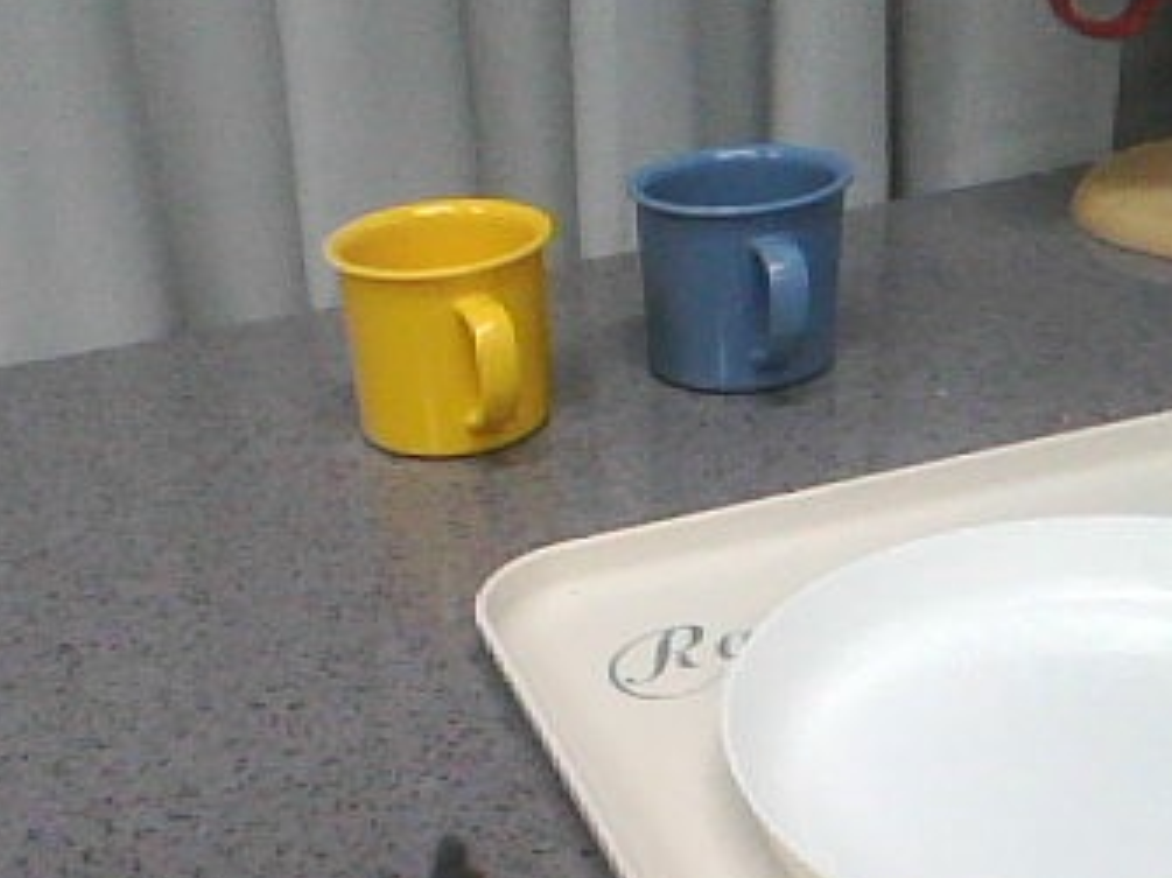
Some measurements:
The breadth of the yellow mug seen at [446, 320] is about 6.8 centimeters.
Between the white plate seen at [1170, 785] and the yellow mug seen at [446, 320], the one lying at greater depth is the yellow mug.
